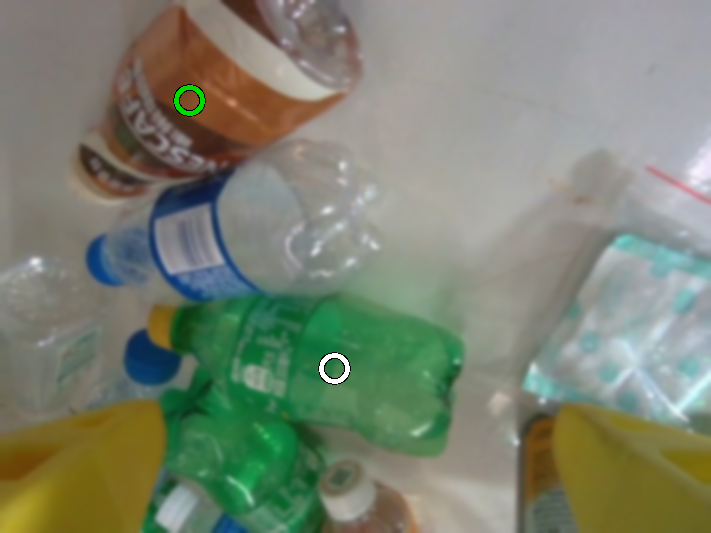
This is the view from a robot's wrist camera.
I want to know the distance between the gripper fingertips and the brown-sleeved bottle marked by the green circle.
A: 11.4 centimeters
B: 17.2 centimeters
A: 11.4 centimeters
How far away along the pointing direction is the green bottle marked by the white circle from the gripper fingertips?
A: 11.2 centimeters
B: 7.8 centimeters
B: 7.8 centimeters
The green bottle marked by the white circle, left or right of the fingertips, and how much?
1.0 centimeters left
